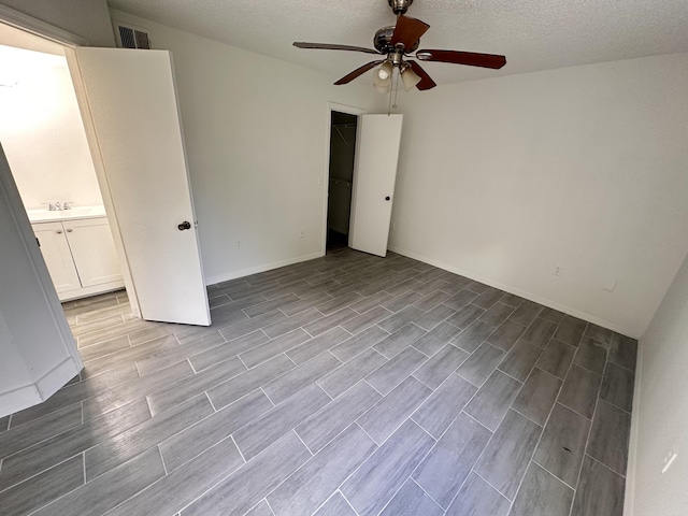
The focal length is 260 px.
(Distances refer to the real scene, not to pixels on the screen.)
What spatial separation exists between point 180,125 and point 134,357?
1793mm

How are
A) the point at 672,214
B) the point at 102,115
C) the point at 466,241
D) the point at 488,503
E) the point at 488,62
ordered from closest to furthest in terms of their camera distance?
the point at 488,503 < the point at 488,62 < the point at 102,115 < the point at 672,214 < the point at 466,241

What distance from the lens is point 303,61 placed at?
2969mm

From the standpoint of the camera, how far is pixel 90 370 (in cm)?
189

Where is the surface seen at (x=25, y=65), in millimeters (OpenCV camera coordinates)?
(-2777, -1681, 2287)

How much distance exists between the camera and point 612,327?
2.76 m

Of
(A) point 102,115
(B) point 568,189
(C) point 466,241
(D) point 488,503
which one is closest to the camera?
(D) point 488,503

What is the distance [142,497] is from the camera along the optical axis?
1.22m

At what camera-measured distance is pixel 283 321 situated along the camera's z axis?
101 inches

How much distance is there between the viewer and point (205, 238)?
2973 millimetres

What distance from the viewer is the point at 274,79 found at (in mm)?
2975

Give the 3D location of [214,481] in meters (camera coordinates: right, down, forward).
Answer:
(-0.64, 1.11, 1.30)

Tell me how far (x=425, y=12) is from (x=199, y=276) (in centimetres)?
263

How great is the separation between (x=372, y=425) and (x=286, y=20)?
2961 mm

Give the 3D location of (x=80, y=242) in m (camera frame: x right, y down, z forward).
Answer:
(-2.52, -0.15, 2.51)

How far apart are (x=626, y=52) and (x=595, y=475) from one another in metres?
3.11

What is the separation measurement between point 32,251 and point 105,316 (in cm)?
108

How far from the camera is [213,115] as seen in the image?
2.69 metres

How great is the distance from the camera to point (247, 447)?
1.46 meters

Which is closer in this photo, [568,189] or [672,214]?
[672,214]

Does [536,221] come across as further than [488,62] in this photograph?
Yes

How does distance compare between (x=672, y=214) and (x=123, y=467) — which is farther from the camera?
(x=672, y=214)

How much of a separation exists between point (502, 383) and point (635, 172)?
2.34 m
